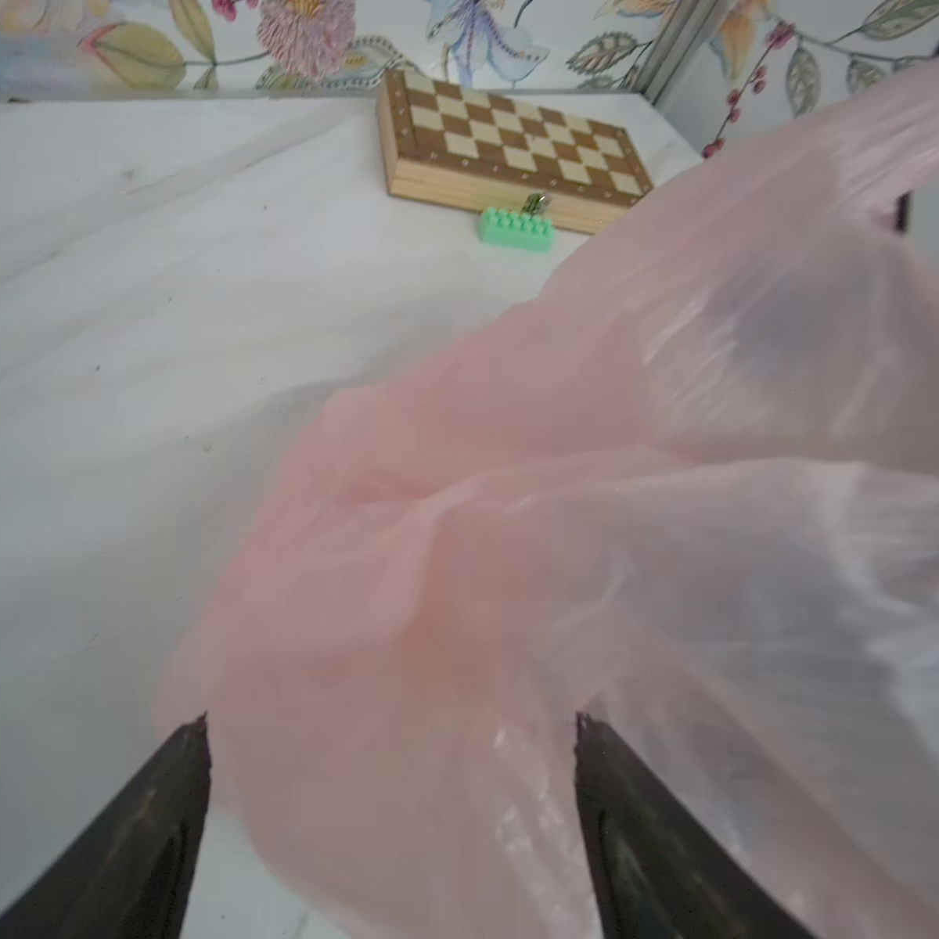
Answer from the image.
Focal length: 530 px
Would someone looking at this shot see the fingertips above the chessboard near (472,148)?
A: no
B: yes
A

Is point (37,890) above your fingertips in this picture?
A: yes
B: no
B

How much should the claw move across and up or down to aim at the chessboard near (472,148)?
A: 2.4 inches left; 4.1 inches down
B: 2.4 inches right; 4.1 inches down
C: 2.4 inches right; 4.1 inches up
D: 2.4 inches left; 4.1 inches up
C

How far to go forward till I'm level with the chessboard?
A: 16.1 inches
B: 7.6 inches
A

